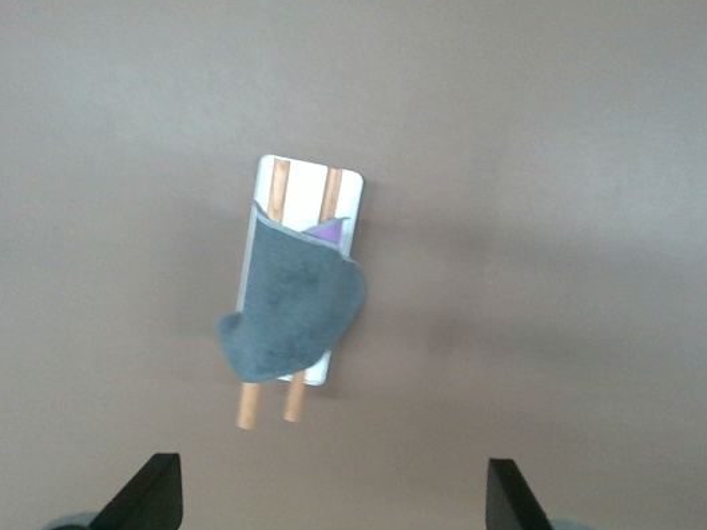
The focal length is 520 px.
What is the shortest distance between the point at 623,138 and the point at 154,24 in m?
0.491

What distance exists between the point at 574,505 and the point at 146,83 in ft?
2.249

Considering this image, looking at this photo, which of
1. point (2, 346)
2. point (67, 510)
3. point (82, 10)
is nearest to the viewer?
point (82, 10)

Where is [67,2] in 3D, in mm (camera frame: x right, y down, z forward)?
(-276, -254, 516)

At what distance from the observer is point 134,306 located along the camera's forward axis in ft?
1.872

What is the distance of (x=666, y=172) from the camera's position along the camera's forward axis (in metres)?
0.549

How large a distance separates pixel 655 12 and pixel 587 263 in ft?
0.855

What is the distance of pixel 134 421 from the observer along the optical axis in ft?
1.951

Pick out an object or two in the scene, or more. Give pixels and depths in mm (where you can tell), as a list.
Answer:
- towel (292, 306): 446 mm
- rack (348, 188)

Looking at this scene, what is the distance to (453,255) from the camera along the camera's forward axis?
22.17 inches

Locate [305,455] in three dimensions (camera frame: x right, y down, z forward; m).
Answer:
(-0.057, 0.227, 0.605)

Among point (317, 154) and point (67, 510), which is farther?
point (67, 510)

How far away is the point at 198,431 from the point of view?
0.598 m

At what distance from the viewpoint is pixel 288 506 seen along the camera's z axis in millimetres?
617

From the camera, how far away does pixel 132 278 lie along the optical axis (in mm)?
565

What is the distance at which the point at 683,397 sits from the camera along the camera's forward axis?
0.595m

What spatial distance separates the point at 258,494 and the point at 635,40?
65.1 cm
